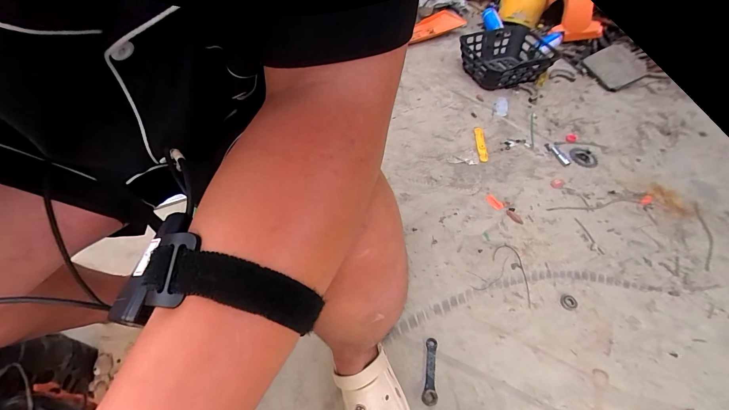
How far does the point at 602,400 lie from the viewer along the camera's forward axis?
0.647 meters

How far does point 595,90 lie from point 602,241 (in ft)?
2.053

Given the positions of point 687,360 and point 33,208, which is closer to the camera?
point 33,208

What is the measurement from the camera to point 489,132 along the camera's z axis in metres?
1.053

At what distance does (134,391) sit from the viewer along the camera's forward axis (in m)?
0.129

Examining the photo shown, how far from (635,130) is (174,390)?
1333 mm

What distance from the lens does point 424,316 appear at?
2.364 ft

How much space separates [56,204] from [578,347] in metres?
0.935

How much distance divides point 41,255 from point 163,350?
1.084 feet

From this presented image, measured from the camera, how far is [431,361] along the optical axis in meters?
0.666

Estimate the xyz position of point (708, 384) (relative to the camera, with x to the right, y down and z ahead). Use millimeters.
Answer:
(720, 375, 663)

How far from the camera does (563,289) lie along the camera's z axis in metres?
0.761

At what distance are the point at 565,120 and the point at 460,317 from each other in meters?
0.781

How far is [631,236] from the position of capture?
2.724 feet

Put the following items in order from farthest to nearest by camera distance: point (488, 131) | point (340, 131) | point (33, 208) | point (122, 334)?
point (488, 131)
point (122, 334)
point (33, 208)
point (340, 131)

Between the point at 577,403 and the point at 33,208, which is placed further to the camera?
the point at 577,403

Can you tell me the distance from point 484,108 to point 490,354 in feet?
2.630

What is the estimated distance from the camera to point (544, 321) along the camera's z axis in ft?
2.356

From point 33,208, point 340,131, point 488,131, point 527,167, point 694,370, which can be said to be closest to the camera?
point 340,131

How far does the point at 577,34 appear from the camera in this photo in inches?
50.15

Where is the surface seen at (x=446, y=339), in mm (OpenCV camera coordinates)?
(179, 295, 695)

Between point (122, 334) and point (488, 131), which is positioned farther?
point (488, 131)

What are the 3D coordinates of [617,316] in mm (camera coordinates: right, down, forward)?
(586, 259, 735)
